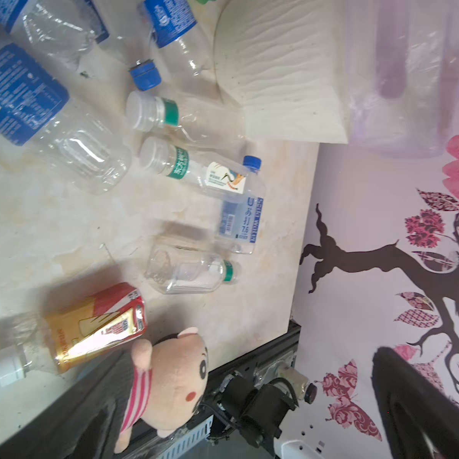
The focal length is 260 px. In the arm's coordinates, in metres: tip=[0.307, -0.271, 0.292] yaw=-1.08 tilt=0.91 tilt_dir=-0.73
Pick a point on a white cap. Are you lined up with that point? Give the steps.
White cap: pixel (7, 359)
Spot straight below the gripper: (41, 236)
Error right in the image ≈ -0.044 m
Error up in the image ≈ -0.092 m
Image right, in the arm's axes = (cos(yaw), sin(yaw)) = (cos(-1.08), sin(-1.08)) = (0.471, -0.882)
Image up, in the arm's axes = (-sin(yaw), cos(yaw)) = (0.882, 0.471)
Move = error right × image right + error up × image up = -0.044 × (0.471, -0.882) + (-0.092) × (0.882, 0.471) = (-0.102, -0.005) m
Target = tip + move = (0.307, -0.271) + (-0.102, -0.005) = (0.205, -0.276) m
Distance to move = √((-0.102)² + (-0.005)²) = 0.102 m
Lined up (within 0.02 m)? 0.102 ≥ 0.02, so no
